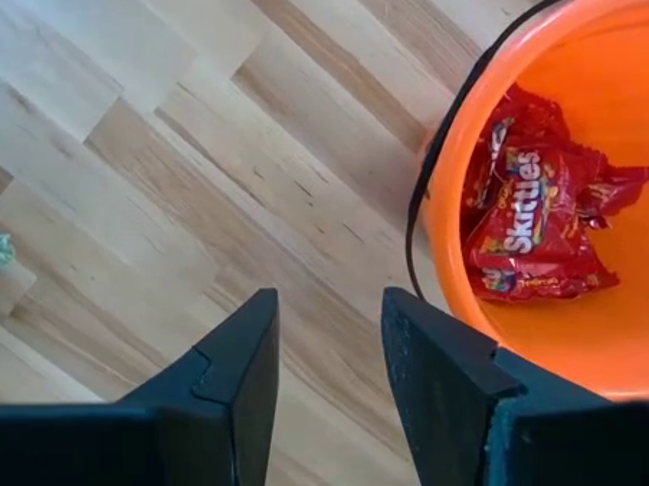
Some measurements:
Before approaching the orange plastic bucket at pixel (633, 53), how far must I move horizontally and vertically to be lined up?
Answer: 14.5 cm to the right, 5.6 cm up
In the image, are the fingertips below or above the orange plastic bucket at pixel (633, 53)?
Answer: below
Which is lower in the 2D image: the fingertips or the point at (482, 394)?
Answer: the point at (482, 394)
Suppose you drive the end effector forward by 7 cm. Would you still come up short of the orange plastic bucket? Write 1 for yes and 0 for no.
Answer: 1
